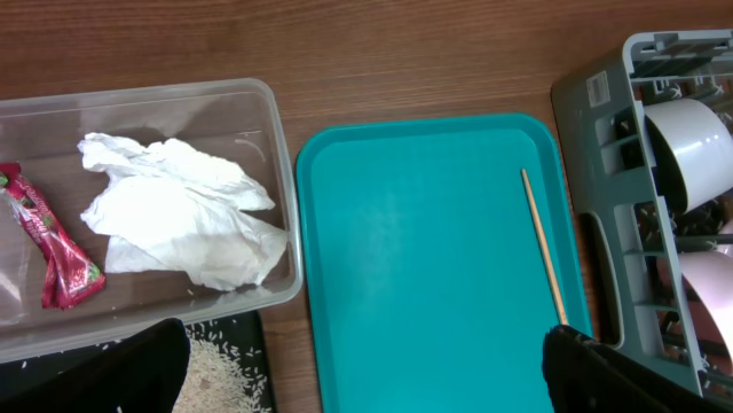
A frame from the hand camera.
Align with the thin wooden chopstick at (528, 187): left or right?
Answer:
right
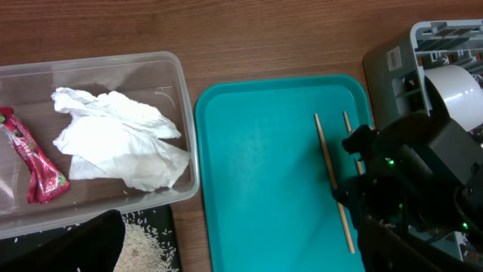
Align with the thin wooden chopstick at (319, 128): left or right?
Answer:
right
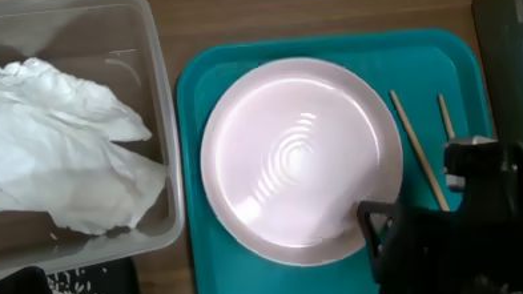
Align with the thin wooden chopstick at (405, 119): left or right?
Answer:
right
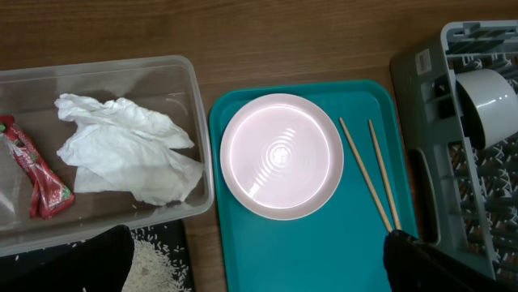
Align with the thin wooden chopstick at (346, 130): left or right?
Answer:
right
